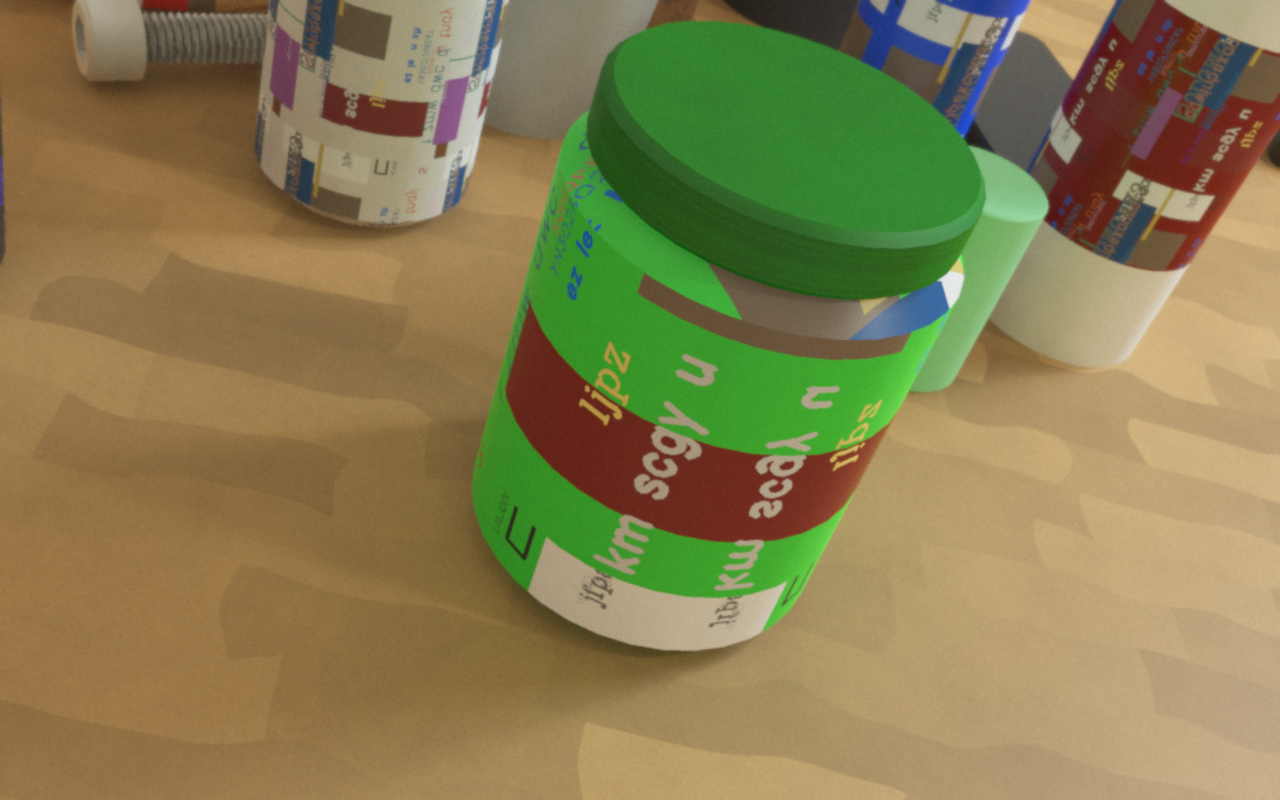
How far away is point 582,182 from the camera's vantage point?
9.94 inches

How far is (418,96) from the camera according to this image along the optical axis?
0.361 metres

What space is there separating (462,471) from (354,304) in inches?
2.59

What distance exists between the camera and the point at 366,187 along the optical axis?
14.79 inches

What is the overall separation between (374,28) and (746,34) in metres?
0.113

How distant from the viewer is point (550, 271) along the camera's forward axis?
263 mm

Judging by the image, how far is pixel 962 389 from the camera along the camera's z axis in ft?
1.355

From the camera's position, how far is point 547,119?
45.0 centimetres

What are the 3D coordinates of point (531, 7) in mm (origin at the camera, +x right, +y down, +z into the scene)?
(-34, -122, 418)

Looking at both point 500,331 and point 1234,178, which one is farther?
point 1234,178

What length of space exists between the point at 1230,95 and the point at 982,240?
3.30 inches

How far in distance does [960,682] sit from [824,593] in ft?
0.125

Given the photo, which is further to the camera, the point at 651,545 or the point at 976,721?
the point at 976,721

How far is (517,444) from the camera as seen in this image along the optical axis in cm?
28.4

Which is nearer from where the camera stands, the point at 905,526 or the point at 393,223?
the point at 905,526

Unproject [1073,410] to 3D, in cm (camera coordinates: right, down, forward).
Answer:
(13.6, 0.3, 42.1)

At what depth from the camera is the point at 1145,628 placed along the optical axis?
0.353m
